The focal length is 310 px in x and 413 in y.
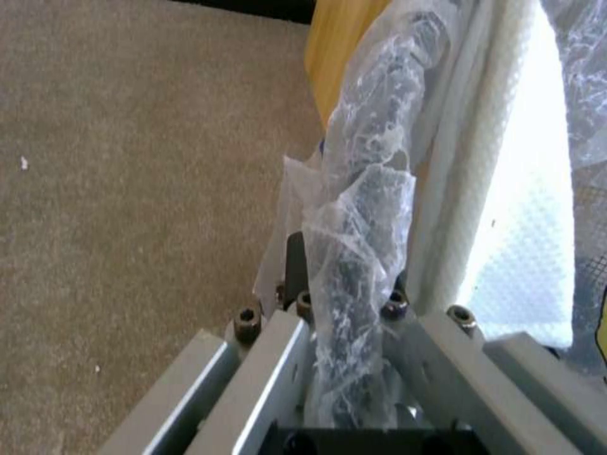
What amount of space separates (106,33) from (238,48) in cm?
20.4

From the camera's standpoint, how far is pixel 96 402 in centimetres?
24.4

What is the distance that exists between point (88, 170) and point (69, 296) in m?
0.122

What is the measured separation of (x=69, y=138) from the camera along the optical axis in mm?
360

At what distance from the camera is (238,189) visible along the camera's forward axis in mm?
389

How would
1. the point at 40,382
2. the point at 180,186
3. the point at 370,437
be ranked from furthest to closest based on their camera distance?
the point at 180,186 > the point at 40,382 > the point at 370,437

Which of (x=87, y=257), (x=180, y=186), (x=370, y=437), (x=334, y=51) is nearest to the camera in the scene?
(x=370, y=437)

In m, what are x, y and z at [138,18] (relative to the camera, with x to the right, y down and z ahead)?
(-0.273, -0.266, 0.510)

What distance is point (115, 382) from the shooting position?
25.4cm

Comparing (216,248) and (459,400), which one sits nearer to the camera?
(459,400)

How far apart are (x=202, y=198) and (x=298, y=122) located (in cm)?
19.6

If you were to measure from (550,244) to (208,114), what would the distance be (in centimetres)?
41.4

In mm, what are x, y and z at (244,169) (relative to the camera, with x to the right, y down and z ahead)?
(-76, -61, 409)

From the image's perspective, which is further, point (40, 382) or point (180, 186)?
point (180, 186)

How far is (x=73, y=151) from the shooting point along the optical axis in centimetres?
35.3

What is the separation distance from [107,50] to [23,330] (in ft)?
1.091

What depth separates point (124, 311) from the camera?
282mm

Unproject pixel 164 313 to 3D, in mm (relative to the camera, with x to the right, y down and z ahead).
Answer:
(-130, 59, 291)

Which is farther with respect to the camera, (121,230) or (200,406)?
(121,230)

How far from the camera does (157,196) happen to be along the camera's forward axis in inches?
13.85

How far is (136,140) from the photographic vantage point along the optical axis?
384mm

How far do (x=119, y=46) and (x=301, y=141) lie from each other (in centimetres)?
29.7

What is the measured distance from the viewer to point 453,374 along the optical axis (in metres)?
0.075
